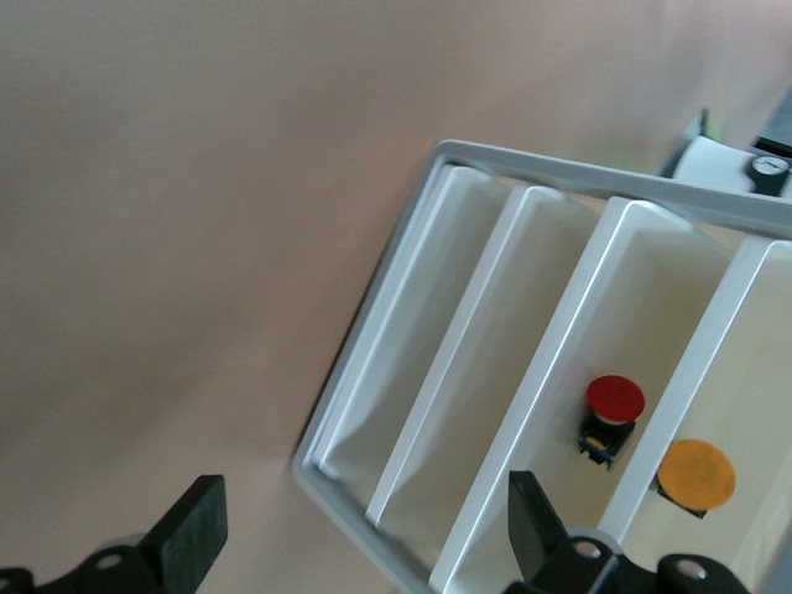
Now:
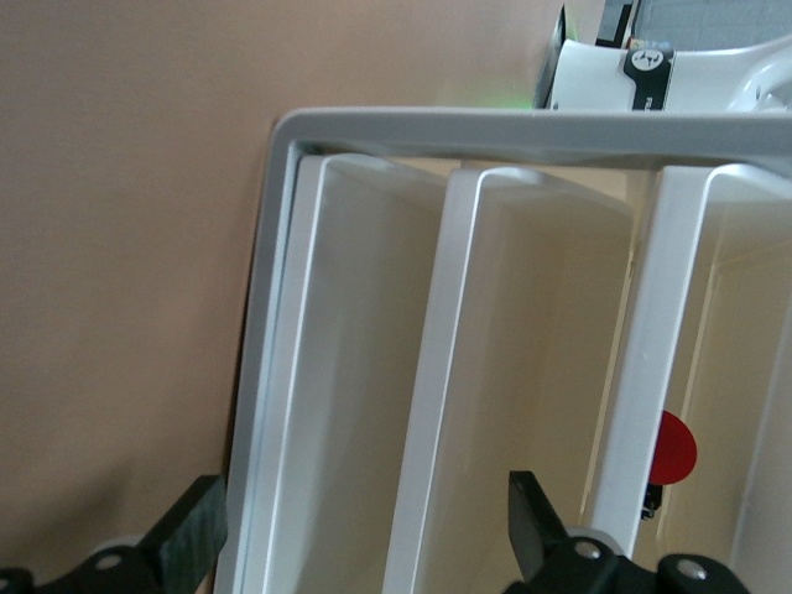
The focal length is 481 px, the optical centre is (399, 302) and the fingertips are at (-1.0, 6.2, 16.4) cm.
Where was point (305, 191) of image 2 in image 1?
[439, 183]
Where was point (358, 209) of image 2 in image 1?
[466, 203]
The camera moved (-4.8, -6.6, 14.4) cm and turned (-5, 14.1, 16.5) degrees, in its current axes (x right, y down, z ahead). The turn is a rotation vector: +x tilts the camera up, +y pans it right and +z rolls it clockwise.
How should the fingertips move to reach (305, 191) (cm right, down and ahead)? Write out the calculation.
Match in image 1: (439, 183)
Lens distortion: small
With the camera's turn undone = (439, 183) rotated by (5, -14.1, -16.5) degrees = (277, 146)
Parallax in y = 146 - 191 = -45 px
Pixels from centre = 146 - 302 = -156 px
Depth = (focal length * move down - pixels from centre * move ahead) / parallax = (481 * (-6.6) - (-156) * 14.4) / (-45) = (-3174.6 - (-2246.4)) / (-45) = -928.2 / (-45) = 20.6 cm
Right of the camera = (x - centre x) * depth / focal length = (305 - 399) * 20.6 / 481 = -4.0 cm
Down from the camera = (y - centre y) * depth / focal length = (191 - 302) * 20.6 / 481 = -4.8 cm
From the fingertips = (right, down, depth) - fingertips = (-4.0, -4.8, 20.6) - (-1.0, 6.2, 16.4) = (-3.0, -11.0, 4.2) cm
Between the fingers? no
